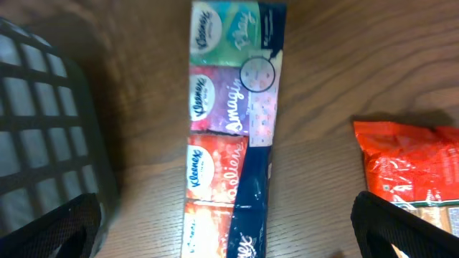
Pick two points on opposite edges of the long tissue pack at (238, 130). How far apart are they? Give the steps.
Actual size ≈ 6.5 cm
Edge pixels: (190, 128), (273, 132)
Size in pixels = √((273 − 190)² + (132 − 128)²) = 83 px
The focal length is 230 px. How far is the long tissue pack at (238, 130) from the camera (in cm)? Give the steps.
Depth = focal length × actual size ÷ size in pixels = 230 × 6.5 ÷ 83 = 18.0 cm
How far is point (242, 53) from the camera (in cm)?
17.7
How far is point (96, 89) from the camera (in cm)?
25.3
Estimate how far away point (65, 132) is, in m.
0.188
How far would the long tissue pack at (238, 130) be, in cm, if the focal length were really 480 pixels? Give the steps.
Depth = focal length × actual size ÷ size in pixels = 480 × 6.5 ÷ 83 = 37.6 cm
